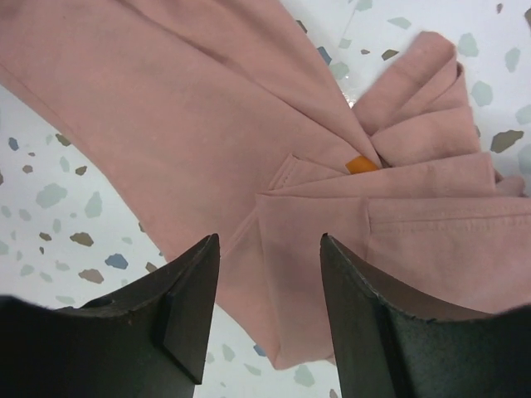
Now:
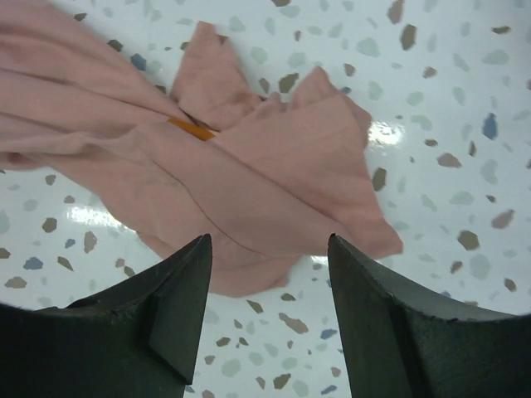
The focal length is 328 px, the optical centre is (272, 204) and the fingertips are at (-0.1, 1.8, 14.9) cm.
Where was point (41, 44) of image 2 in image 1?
[208, 3]
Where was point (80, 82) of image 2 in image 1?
[245, 66]
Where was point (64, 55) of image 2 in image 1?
[233, 26]
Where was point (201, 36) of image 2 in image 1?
[427, 53]
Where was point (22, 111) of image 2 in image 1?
[167, 86]
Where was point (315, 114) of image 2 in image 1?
out of view
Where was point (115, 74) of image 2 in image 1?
[294, 69]
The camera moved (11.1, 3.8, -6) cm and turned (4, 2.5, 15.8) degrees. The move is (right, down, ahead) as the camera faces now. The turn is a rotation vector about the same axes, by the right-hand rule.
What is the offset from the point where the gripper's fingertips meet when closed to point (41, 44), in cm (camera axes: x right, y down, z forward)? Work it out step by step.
Same point in image 1: (208, 3)
Lens distortion: small
With the camera's turn undone = (208, 3) rotated by (-4, -2.5, -15.8) degrees = (148, 57)
Disparity in x = 148 − 41 = 107 px
Pixels from centre = 148 − 272 = -124 px
Depth = (focal length × move right − pixels from centre × move ahead) / disparity = (328 × 11.1 − (-124) × (-6)) / 107 = (3640.8 − 744) / 107 = 2896.8 / 107 = 27.1 cm
Right of the camera ≈ -19.4 cm
Down from the camera ≈ -13.4 cm
Offset = (right, down, depth) − fingertips = (-19.4, -13.4, 27.1) − (-0.1, 1.8, 14.9) = (-19.3, -15.2, 12.2) cm
Between the fingers? no
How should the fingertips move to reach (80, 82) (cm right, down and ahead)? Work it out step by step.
Same point in image 1: (245, 66)
Lens distortion: small
With the camera's turn undone = (245, 66) rotated by (-4, -2.5, -15.8) degrees = (199, 105)
Disparity in x = 199 − 80 = 119 px
Pixels from centre = 199 − 272 = -73 px
Depth = (focal length × move right − pixels from centre × move ahead) / disparity = (328 × 11.1 − (-73) × (-6)) / 119 = (3640.8 − 438) / 119 = 3202.8 / 119 = 26.9 cm
Right of the camera ≈ -16.0 cm
Down from the camera ≈ -10.1 cm
Offset = (right, down, depth) − fingertips = (-16.0, -10.1, 26.9) − (-0.1, 1.8, 14.9) = (-15.9, -11.9, 12.0) cm
Between the fingers? no
